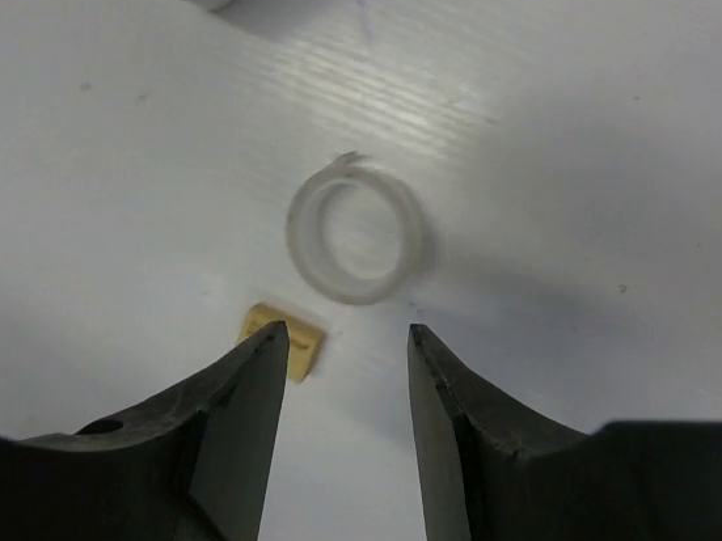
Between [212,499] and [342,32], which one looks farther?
[342,32]

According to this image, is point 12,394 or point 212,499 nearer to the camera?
point 212,499

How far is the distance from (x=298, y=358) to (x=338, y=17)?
0.434 ft

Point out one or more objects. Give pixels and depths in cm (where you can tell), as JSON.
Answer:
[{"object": "tan eraser", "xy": [303, 347], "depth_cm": 21.0}, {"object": "clear tape ring", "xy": [357, 235]}]

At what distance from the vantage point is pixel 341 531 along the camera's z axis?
240 millimetres

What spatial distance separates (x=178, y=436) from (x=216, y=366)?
38mm

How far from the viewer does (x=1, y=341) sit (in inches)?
10.39

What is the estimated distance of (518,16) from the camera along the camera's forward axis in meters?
0.17

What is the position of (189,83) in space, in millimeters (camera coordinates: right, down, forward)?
(-70, -76, 208)

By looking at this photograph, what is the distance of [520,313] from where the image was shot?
0.645 feet

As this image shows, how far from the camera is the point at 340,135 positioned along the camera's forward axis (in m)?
0.20

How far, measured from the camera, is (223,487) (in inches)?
3.42

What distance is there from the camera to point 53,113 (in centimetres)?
22.6

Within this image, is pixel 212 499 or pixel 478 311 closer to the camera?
pixel 212 499

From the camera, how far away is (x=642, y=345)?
18.8 centimetres

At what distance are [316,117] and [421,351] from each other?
4.62 inches

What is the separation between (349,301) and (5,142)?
0.577 ft

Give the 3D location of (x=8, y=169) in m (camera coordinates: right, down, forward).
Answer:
(-0.164, -0.047, 0.238)
